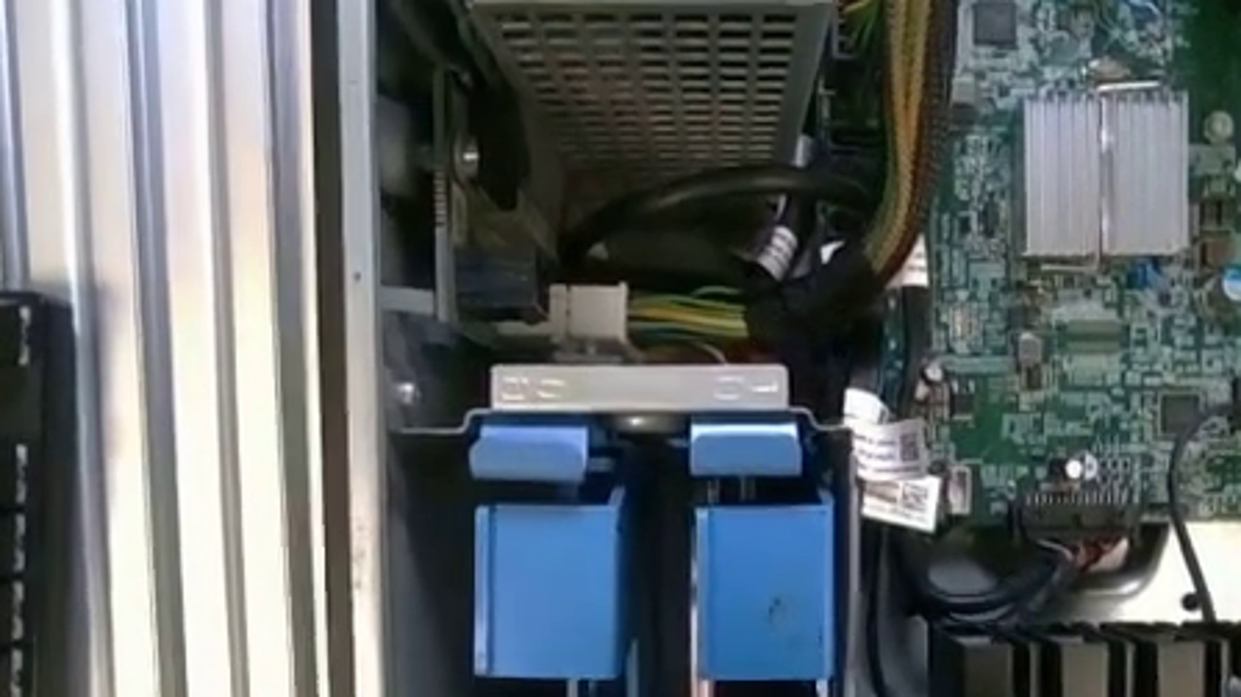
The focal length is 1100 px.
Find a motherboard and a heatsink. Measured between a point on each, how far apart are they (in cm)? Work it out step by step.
Motherboard: pixel (1189, 217), depth: about 29.9 cm
Heatsink: pixel (1098, 154), depth: about 29.0 cm
Gap across the image: about 3.2 cm
Depth gap = 29.9 - 29.0 = 0.9 cm
Straight-line distance = sqrt(gap across the image^2 + depth gap^2) = sqrt(3.2^2 + 0.9^2) = 3.3 cm
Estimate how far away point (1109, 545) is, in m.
0.301
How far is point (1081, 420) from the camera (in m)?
0.302
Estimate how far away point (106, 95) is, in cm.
31.6
